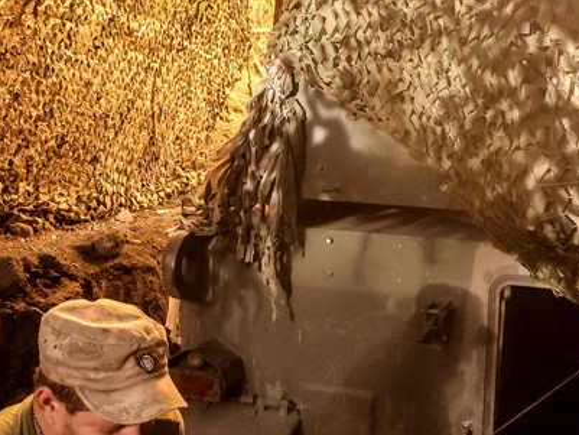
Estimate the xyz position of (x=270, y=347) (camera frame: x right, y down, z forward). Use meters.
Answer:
(-0.07, 0.47, 4.09)

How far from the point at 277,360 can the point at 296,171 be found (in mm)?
689

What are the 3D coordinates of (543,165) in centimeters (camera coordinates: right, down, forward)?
(70, -14, 309)

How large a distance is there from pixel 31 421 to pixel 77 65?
18.9ft

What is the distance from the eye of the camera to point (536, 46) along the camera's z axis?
3.13m

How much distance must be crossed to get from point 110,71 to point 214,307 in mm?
4971

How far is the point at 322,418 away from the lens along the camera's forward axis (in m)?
3.99

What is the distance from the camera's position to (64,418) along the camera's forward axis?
264 cm

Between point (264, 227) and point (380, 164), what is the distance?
0.46 meters

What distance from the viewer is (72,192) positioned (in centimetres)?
829

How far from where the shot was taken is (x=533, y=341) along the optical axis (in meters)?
4.59

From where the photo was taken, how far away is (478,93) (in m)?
3.26

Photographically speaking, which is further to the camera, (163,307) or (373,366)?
(163,307)

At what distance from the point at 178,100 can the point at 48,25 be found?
258cm

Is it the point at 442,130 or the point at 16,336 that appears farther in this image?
the point at 16,336

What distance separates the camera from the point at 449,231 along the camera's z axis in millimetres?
3880

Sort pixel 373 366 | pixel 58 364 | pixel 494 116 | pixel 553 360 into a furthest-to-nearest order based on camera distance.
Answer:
pixel 553 360 > pixel 373 366 > pixel 494 116 > pixel 58 364

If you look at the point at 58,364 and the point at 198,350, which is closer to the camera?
the point at 58,364

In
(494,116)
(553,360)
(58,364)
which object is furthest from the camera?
(553,360)

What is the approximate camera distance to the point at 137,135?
31.1 feet

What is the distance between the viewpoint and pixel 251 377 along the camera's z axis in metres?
4.12

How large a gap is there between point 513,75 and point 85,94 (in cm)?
568

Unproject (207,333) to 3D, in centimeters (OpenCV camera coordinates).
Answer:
(-31, 43, 420)
